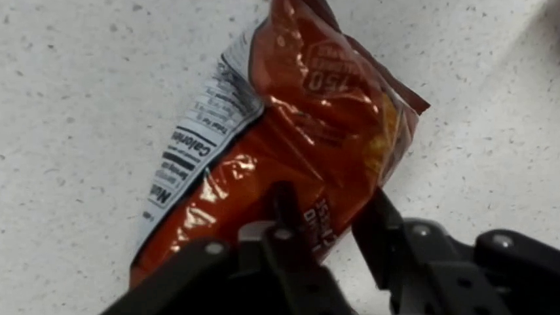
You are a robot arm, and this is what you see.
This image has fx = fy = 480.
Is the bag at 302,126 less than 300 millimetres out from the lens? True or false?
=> true
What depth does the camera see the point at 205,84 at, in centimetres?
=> 20.0 centimetres
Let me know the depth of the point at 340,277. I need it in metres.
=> 0.279 metres
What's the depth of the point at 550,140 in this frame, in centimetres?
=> 27.2 centimetres
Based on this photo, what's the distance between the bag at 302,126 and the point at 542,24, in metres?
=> 0.150 metres
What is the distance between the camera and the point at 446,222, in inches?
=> 11.1 inches
